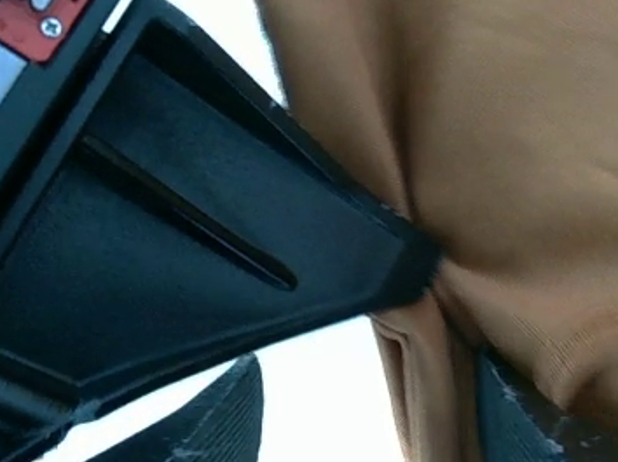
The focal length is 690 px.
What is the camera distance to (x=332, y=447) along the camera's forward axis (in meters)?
0.191

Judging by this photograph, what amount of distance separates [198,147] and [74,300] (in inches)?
1.27

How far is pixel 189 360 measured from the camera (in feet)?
0.384

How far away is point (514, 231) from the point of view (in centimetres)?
13.0

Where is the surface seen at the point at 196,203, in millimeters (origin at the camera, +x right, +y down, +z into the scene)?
(-19, -5, 120)

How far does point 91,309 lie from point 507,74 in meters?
0.082

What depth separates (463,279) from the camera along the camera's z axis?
139 mm

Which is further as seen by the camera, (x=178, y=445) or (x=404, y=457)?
(x=404, y=457)

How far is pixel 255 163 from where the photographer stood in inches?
4.88

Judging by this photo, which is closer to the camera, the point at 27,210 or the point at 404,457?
the point at 27,210

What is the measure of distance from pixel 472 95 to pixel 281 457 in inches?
5.14

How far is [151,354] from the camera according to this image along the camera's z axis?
117mm

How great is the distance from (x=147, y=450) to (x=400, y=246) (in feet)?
0.225

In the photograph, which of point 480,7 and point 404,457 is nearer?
point 480,7

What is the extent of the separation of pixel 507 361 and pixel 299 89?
0.227 ft

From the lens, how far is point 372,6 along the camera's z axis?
5.28 inches

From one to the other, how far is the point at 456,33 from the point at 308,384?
107 millimetres

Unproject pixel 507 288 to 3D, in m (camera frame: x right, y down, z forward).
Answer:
(0.040, 0.011, 0.133)

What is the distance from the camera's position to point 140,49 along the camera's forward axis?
0.112 m

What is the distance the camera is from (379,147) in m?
0.139

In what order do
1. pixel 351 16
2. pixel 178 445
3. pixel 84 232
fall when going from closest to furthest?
pixel 178 445, pixel 84 232, pixel 351 16

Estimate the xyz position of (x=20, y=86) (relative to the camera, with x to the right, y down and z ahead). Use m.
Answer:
(-0.036, -0.018, 0.090)

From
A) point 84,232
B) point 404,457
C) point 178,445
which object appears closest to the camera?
point 178,445
